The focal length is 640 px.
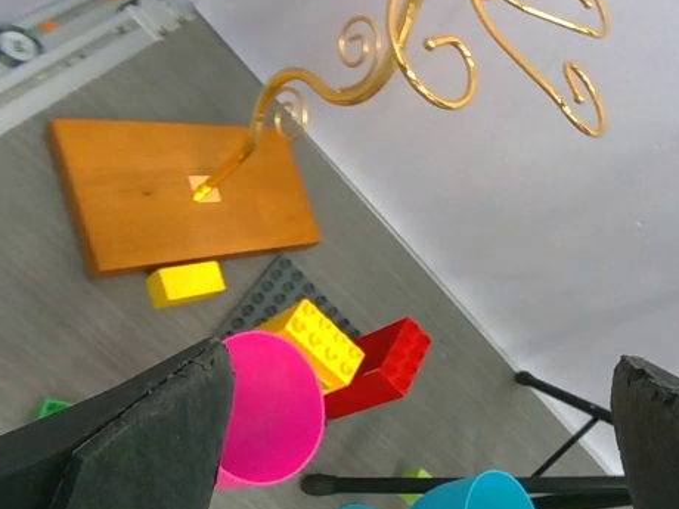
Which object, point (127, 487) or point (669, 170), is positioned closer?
point (127, 487)

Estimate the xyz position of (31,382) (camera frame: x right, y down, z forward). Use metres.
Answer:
(-0.199, 0.085, 0.447)

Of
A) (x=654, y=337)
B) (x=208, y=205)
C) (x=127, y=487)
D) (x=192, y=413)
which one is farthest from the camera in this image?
(x=654, y=337)

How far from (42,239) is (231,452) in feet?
0.704

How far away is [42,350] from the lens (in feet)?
1.500

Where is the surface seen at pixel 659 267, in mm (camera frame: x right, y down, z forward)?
(337, 13, 632)

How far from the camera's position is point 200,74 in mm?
634

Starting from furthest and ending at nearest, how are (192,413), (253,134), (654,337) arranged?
(654,337) > (253,134) > (192,413)

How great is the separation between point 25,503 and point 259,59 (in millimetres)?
646

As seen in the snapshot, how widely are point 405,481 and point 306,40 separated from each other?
42.6 cm

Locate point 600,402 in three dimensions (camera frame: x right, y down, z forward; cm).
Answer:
(33.8, 19.2, 78.2)

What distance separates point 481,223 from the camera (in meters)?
0.691

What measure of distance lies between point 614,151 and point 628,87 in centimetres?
6.3

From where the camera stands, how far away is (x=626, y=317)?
0.687 metres

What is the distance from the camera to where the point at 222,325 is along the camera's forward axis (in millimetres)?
545

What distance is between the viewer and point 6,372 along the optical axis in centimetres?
44.0

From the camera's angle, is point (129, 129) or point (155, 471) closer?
point (155, 471)

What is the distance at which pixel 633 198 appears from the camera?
1.962ft

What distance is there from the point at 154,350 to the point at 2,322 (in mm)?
101

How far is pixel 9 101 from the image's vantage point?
1.707 ft

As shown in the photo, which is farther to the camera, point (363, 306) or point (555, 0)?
point (363, 306)

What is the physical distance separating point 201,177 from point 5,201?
0.144 metres

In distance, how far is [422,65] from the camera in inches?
23.79
